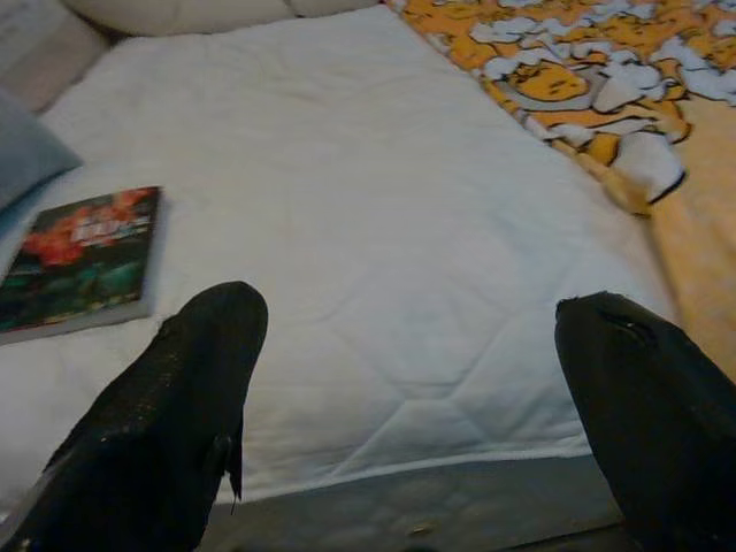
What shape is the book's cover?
Rectangular
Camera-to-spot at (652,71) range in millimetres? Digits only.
714
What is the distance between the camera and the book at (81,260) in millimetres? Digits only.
441
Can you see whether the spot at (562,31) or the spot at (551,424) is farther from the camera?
spot at (562,31)
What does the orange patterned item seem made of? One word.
Fabric
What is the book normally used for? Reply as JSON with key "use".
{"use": "reading"}
